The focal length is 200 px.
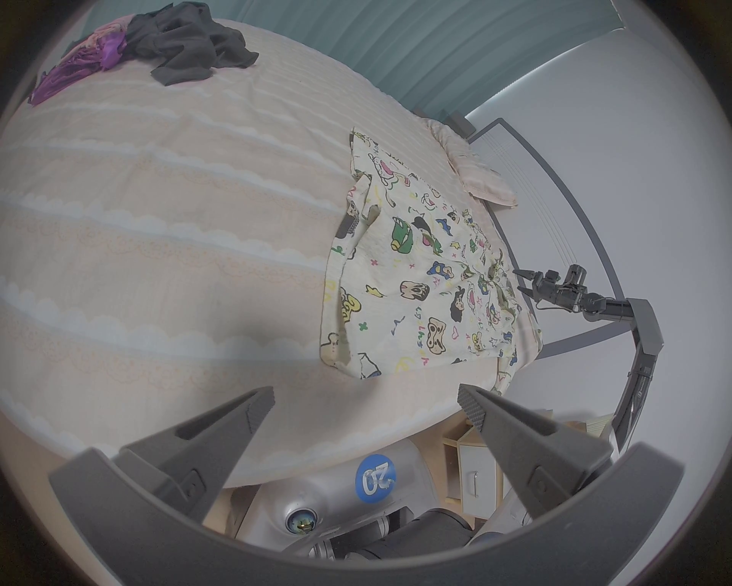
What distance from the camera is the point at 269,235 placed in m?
0.152

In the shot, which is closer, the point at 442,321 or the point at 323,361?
the point at 323,361

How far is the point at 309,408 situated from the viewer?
123 millimetres

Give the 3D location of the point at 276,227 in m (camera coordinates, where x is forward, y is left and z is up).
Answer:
(0.158, 0.077, 0.056)

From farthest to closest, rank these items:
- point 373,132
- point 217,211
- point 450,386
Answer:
point 373,132 → point 450,386 → point 217,211

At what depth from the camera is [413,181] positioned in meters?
0.379

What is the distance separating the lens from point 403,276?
22.6 cm

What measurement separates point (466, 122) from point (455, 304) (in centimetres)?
173.3

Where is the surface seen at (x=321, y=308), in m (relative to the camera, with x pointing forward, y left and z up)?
(0.158, 0.035, -0.012)

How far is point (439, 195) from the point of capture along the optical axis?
437mm

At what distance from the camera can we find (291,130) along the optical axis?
0.212 m

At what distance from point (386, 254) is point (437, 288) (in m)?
0.108

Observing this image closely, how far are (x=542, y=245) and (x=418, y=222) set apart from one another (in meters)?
0.915

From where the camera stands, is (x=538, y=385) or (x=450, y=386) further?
(x=538, y=385)

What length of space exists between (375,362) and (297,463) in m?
0.102

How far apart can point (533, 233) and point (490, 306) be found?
2.602ft

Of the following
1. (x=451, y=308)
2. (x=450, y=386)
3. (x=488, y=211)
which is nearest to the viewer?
(x=450, y=386)

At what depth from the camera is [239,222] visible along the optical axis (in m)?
0.138

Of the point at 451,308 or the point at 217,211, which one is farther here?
the point at 451,308

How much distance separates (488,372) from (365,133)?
20.93 inches

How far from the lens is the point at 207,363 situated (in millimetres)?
95

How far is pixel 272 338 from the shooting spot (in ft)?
0.412

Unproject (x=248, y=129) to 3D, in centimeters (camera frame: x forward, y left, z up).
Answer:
(16.9, 13.7, 19.3)
